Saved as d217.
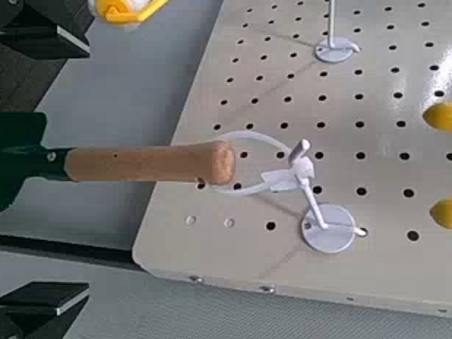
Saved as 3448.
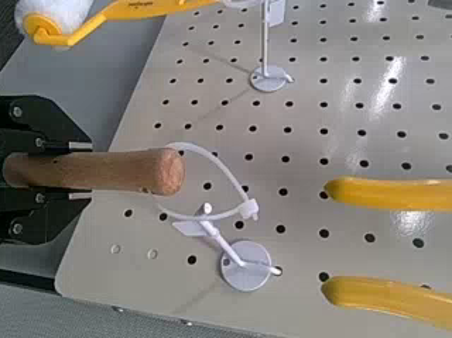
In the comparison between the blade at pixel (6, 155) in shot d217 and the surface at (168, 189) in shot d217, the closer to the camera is the blade at pixel (6, 155) in shot d217.
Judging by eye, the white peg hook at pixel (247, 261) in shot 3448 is 20.1 cm from the camera.
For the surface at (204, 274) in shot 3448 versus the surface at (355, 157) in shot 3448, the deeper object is the surface at (355, 157) in shot 3448.
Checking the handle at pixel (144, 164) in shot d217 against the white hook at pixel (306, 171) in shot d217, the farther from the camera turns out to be the handle.
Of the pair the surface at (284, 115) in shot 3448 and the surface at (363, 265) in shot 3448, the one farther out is the surface at (284, 115) in shot 3448.
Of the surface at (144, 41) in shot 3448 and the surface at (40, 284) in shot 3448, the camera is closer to the surface at (40, 284) in shot 3448.
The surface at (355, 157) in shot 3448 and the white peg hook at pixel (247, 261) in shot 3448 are 11.5 cm apart.
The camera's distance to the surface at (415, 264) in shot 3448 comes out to 19.1 cm.
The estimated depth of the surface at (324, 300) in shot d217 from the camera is 20.7 cm.
